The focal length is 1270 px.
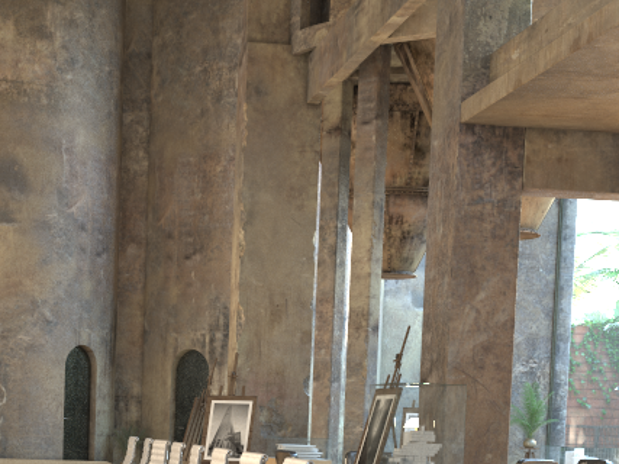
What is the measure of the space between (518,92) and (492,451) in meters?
3.09

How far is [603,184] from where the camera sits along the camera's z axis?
12.1m

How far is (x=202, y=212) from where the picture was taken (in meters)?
25.5

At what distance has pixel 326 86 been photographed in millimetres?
17996

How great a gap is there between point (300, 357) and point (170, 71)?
9.79 meters

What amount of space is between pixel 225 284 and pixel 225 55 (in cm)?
435

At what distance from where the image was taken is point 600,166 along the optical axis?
12.2 metres

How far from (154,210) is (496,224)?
1529cm

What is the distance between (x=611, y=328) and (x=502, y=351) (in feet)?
86.4

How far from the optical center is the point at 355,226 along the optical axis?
1807cm

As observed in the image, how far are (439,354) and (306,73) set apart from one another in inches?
315

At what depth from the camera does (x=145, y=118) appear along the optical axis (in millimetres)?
26930

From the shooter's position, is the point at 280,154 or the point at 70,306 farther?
the point at 70,306

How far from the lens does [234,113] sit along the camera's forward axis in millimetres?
25596

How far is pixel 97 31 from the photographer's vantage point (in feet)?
84.5

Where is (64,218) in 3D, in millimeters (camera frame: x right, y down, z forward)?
(-4661, -297, 24639)

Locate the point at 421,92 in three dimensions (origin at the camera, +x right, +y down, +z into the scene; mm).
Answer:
(1362, -1680, 17098)

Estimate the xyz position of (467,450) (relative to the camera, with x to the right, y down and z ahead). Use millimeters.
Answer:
(1425, 1934, 11518)

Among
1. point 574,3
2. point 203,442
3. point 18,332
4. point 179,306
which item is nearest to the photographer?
point 574,3

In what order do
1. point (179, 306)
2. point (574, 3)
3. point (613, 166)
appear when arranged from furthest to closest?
point (179, 306) > point (613, 166) > point (574, 3)

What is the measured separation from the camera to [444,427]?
58250 mm

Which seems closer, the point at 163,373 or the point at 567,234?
the point at 163,373

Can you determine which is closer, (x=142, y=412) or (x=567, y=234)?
(x=142, y=412)
